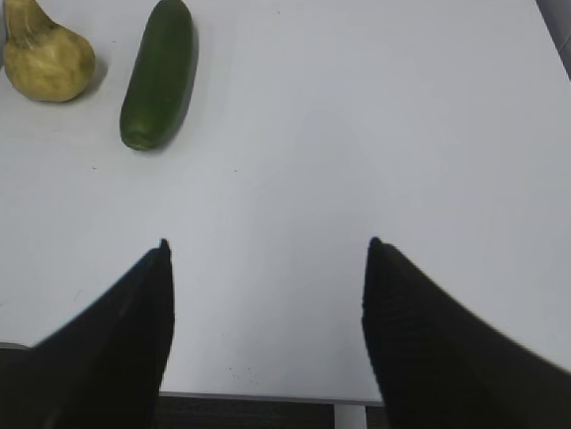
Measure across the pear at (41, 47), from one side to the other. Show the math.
Actual span ≈ 6.4 cm
Opposite edges: (12, 86), (59, 25)
Span in pixels = √((59 - 12)² + (86 - 25)²) = 77 px
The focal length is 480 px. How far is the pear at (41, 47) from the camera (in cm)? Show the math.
Distance from the camera = focal length × actual span / span in pixels = 480 × 6.4 / 77 = 39.9 cm
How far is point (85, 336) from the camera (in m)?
0.081
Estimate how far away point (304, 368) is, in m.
0.313
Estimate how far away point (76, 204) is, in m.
0.376
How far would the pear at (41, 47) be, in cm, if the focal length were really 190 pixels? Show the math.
Distance from the camera = focal length × actual span / span in pixels = 190 × 6.4 / 77 = 15.8 cm
